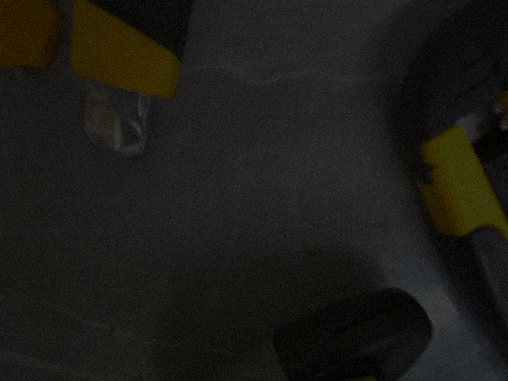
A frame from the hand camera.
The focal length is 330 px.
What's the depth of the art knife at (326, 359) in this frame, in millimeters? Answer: 72 mm.
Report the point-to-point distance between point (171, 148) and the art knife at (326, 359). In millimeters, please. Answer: 65 mm.
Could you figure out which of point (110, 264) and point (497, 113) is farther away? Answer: Point (110, 264).
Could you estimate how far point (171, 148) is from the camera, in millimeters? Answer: 93 mm.
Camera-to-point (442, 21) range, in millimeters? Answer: 86 mm.
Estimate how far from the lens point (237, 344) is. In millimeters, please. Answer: 95 mm.
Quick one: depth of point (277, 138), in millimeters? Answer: 91 mm.
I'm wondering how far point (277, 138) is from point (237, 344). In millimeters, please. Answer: 58 mm.
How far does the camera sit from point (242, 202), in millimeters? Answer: 93 mm.
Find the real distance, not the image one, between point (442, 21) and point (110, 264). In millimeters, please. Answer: 109 mm.
